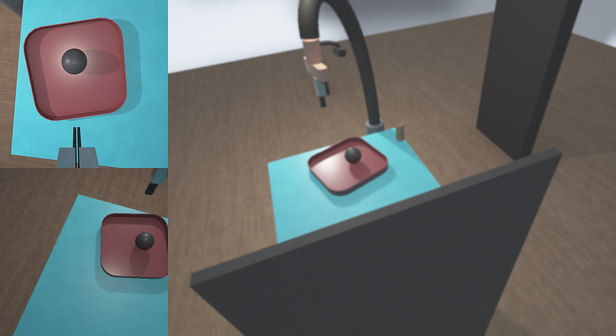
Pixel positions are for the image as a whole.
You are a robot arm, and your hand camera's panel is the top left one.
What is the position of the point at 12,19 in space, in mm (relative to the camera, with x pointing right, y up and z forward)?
(-617, 559, 1220)

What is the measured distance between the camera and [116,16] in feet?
1.395

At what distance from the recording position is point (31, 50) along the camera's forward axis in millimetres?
419

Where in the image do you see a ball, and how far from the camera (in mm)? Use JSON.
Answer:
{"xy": [74, 61], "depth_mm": 366}

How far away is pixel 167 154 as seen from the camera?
53.4cm

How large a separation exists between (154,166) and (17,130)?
1.624ft

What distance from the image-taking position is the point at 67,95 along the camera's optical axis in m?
0.456

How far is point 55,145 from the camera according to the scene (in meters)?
0.490

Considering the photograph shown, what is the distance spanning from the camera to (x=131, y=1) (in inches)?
16.57

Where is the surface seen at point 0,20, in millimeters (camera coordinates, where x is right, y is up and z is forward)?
(-723, 550, 1212)

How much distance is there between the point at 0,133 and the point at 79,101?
1.342 meters

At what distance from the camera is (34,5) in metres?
0.398

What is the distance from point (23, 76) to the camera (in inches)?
17.08

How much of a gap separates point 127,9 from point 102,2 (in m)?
0.075

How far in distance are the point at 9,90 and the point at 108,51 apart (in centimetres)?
120.1

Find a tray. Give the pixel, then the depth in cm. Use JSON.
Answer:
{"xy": [85, 86], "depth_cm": 45.5}
